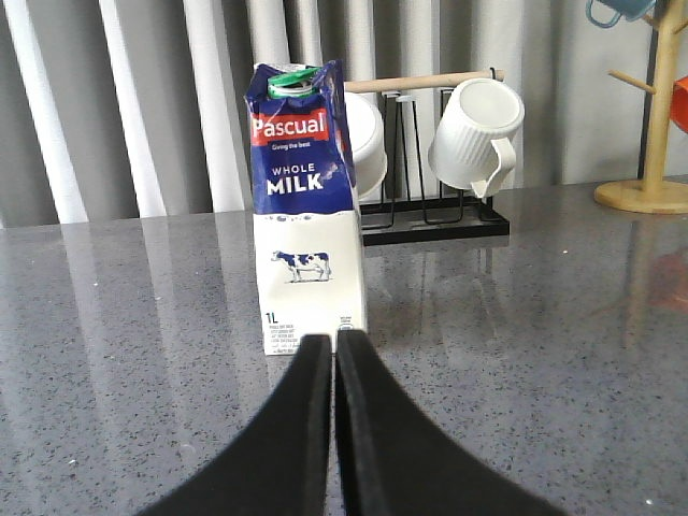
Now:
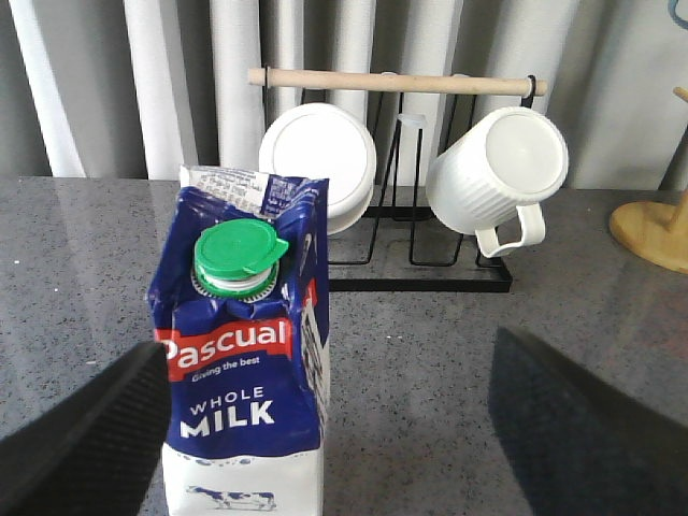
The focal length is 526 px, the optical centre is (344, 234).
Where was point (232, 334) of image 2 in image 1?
[293, 124]
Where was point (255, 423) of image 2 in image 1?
[311, 188]
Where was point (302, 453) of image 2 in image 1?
[343, 212]
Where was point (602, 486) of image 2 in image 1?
on the gripper
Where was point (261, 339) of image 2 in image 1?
[310, 129]
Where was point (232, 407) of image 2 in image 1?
[296, 177]
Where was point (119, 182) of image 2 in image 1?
[192, 215]
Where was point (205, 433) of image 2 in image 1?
[282, 192]
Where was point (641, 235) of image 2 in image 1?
[619, 195]
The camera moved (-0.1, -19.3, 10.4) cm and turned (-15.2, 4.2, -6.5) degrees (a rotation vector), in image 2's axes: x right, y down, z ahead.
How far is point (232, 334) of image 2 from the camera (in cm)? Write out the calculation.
Same point in image 1: (293, 124)
Lens distortion: small
Corrected for the turn = (293, 124) rotated by (15.2, -4.2, 6.5) degrees = (269, -44)
Disparity in y = -44 - 334 = -378 px
Pixels from centre = -44 - 234 = -278 px
Depth = (focal length · move down - pixels from centre · move ahead) / disparity = (526 · (-19.3) - (-278) · 10.4) / (-378) = (-10151.8 - (-2891.2)) / (-378) = -7260.6 / (-378) = 19.2 cm
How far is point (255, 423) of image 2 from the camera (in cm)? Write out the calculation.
Same point in image 1: (311, 188)
Lens distortion: small
Corrected for the turn = (311, 188) rotated by (15.2, -4.2, 6.5) degrees = (283, 34)
Disparity in y = 34 - 423 = -389 px
Pixels from centre = 34 - 234 = -200 px
Depth = (focal length · move down - pixels from centre · move ahead) / disparity = (526 · (-19.3) - (-200) · 10.4) / (-389) = (-10151.8 - (-2080)) / (-389) = -8071.8 / (-389) = 20.8 cm
